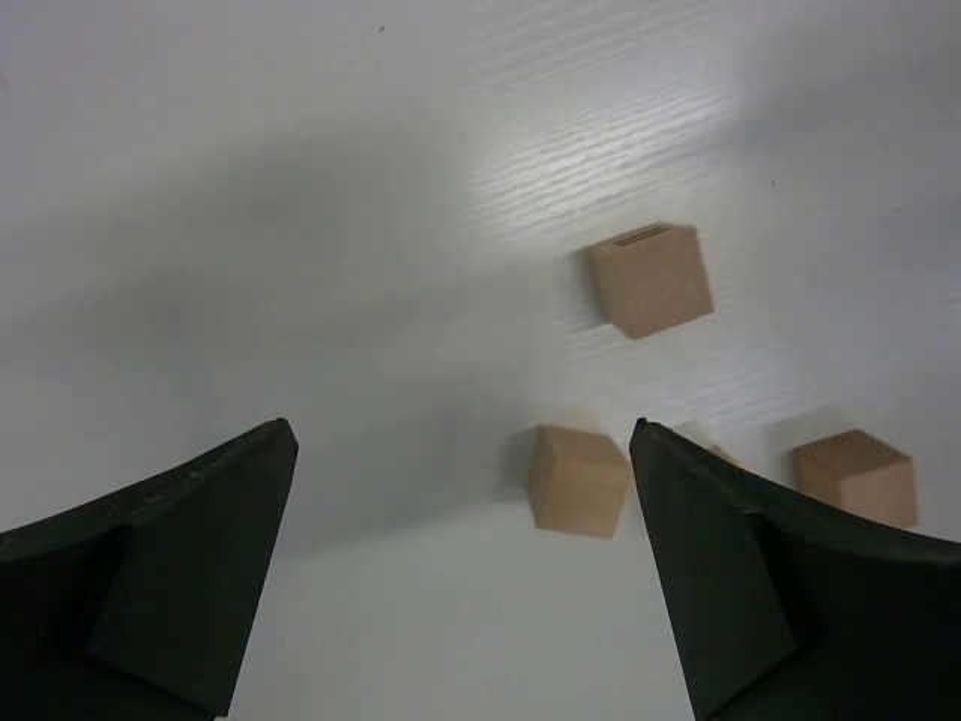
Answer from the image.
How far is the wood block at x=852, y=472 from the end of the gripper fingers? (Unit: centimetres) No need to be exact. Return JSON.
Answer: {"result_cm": 16}
